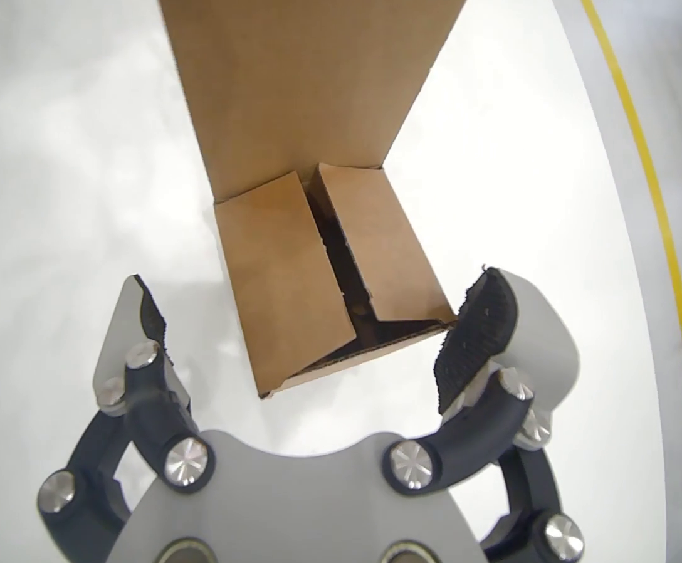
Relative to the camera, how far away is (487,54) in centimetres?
25.3

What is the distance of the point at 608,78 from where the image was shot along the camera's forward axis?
129.7 cm

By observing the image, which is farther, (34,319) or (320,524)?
(34,319)

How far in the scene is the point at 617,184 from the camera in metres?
1.279

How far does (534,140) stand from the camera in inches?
10.57

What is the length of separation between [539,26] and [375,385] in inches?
14.45

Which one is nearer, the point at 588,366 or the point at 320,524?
the point at 320,524

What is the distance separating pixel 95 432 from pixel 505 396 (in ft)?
0.332

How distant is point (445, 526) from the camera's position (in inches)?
2.17

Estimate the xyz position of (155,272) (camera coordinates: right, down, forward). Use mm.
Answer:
(-118, -5, 179)

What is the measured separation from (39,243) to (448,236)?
279 mm

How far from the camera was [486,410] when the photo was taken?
2.83 inches

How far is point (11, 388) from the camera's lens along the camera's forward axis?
0.506ft

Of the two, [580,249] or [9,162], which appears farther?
[580,249]

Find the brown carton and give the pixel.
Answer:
(309, 278)

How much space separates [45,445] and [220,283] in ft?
0.466

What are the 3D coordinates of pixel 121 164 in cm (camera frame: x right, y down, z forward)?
(-14.0, -7.4, 17.0)

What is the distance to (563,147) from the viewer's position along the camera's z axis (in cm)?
27.9
